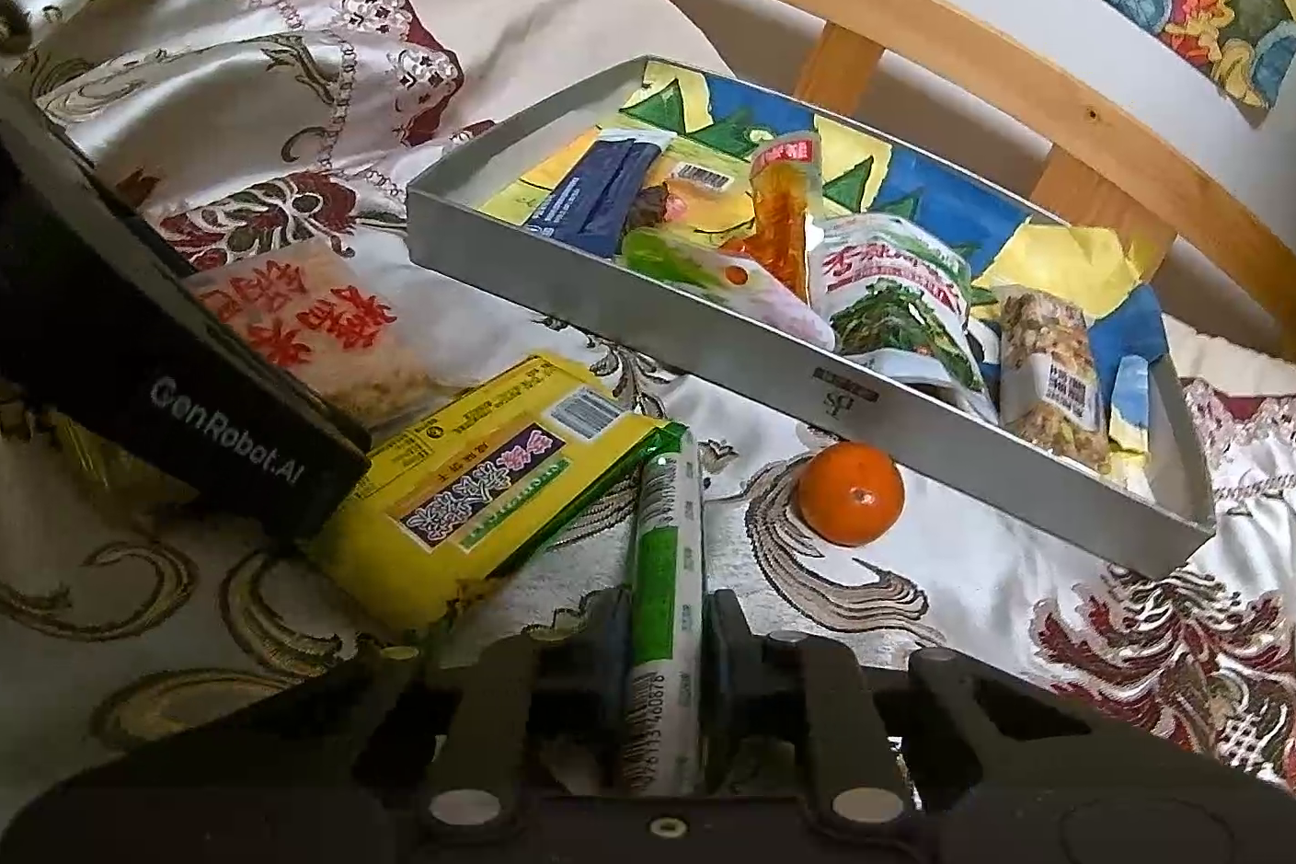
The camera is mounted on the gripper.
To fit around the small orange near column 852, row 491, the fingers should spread 33 mm.
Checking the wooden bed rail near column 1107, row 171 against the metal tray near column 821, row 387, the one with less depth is the metal tray.
